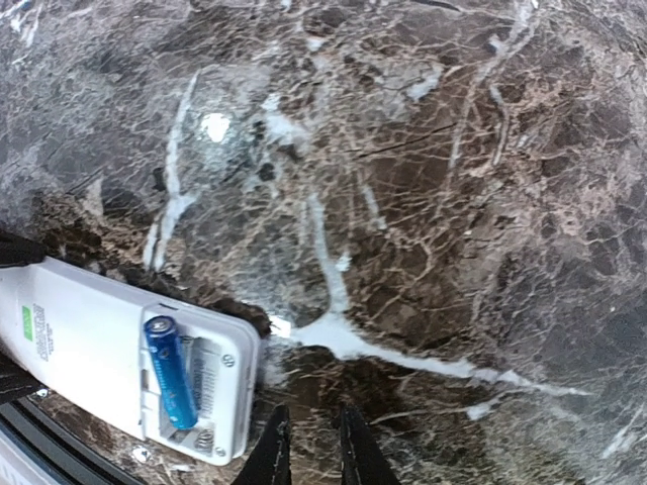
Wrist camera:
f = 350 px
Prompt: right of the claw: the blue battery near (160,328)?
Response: No.

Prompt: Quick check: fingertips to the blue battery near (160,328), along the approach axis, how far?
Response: About 0.9 centimetres.

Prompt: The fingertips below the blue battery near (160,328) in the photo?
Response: Yes.

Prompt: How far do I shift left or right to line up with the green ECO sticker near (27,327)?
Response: About 12.0 centimetres to the left.

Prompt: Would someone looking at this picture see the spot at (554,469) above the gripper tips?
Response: No.

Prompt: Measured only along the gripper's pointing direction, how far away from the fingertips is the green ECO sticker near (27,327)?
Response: I'd say 1.9 centimetres.

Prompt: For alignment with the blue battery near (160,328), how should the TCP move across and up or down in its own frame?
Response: You'd move 4.5 centimetres to the left and 2.6 centimetres up.

